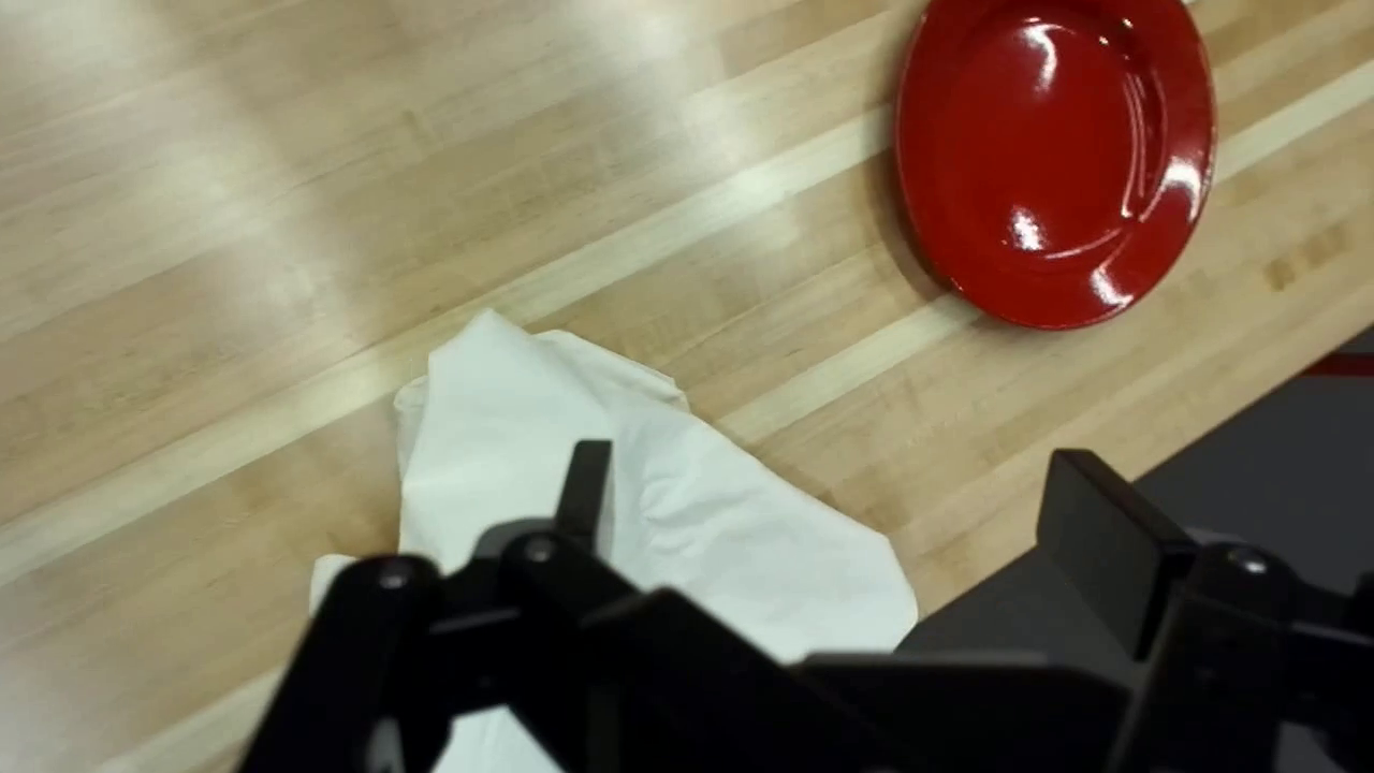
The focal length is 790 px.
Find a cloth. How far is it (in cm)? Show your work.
Pixel: (740, 538)
Endpoints: (399, 423), (892, 553)
Apparent size = sqrt((892 - 399)**2 + (553 - 423)**2) = 510 px
Real size ~ 28.5 cm
Distance from the camera = focal length * real size / apparent size = 790 * 28.5 / 510 = 44.1 cm
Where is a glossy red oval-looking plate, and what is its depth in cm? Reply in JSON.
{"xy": [1048, 160], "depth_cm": 53.5}
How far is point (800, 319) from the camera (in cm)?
50.6
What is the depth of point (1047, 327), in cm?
53.1
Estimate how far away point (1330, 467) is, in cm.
189.3
